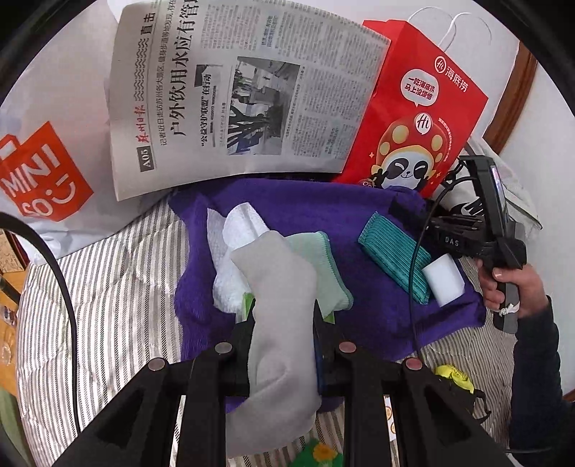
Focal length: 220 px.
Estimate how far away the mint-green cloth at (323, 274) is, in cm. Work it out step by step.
Actual span ≈ 6.0 cm
Opposite edges: (304, 233), (341, 310)
Span in pixels = √((341 - 304)² + (310 - 233)²) = 85 px
Depth = focal length × actual span / span in pixels = 220 × 6.0 / 85 = 15.5 cm
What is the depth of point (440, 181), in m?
0.328
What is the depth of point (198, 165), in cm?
18.1
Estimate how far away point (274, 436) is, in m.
0.060
